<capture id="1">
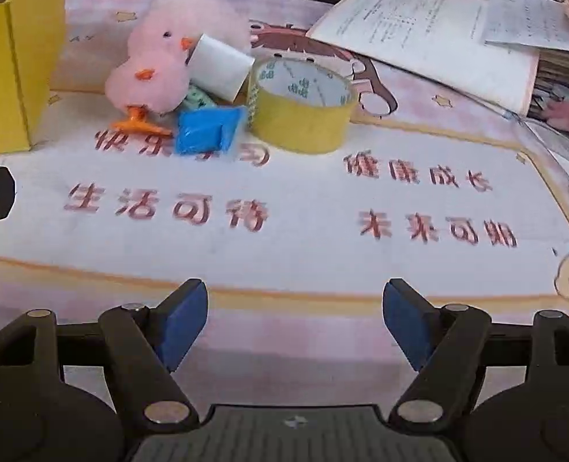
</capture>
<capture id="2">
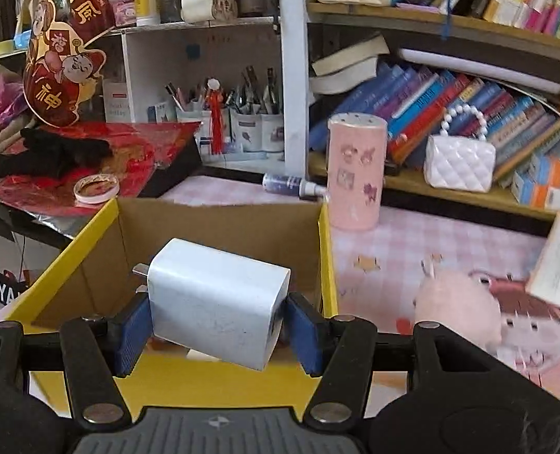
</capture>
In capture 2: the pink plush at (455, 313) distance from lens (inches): 12.8
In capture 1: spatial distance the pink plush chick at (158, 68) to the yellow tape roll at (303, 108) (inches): 4.3
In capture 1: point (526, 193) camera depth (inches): 14.0
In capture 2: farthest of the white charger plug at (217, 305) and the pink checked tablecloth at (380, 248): pink checked tablecloth
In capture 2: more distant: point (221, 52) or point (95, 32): point (221, 52)
